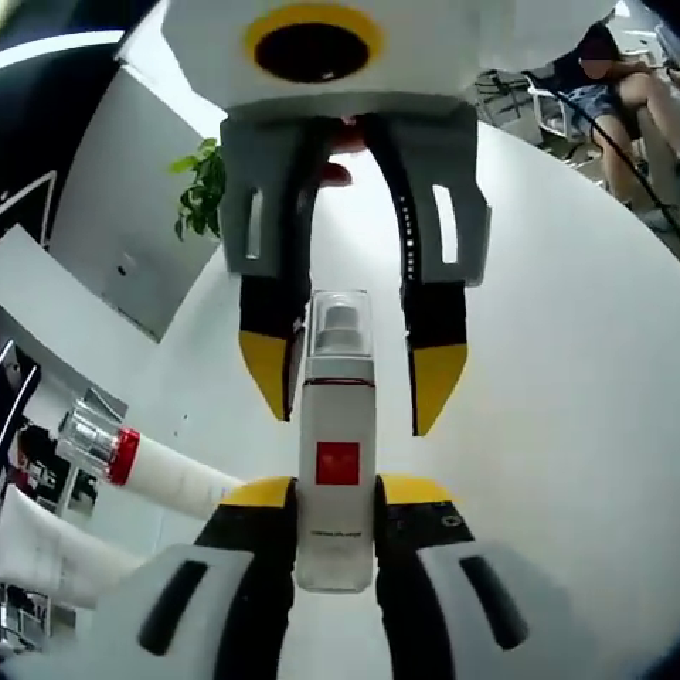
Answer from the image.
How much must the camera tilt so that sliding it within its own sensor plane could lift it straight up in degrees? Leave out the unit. 35
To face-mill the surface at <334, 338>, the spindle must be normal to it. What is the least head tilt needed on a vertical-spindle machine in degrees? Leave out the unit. 36
